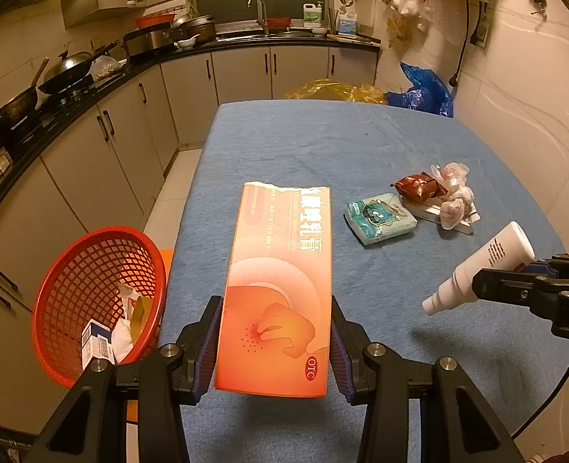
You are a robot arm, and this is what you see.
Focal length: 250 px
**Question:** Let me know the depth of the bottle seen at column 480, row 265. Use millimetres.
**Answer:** 118

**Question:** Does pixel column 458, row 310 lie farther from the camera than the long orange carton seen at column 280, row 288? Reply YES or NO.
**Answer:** YES

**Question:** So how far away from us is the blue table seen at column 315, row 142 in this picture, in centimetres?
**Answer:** 40.0

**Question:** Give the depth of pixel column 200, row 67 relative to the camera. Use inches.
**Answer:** 49.8

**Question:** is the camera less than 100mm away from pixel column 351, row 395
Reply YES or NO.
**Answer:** YES

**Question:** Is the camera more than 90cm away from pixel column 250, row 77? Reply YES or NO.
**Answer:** YES

